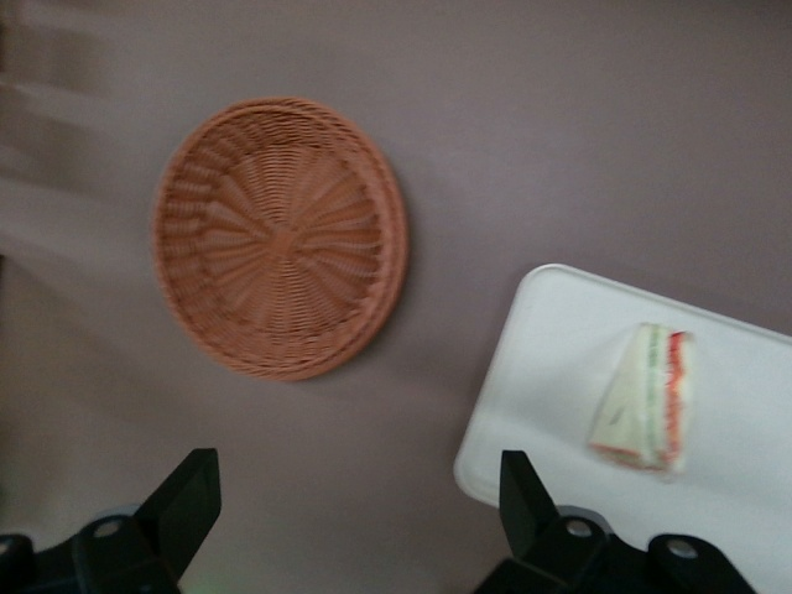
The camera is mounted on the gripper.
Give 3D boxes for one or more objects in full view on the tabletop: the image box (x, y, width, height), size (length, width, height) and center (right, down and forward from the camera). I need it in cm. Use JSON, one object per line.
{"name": "round wicker basket", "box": [153, 98, 254, 282], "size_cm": [28.2, 28.1, 5.8], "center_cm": [-12.3, -5.9, 52.5]}

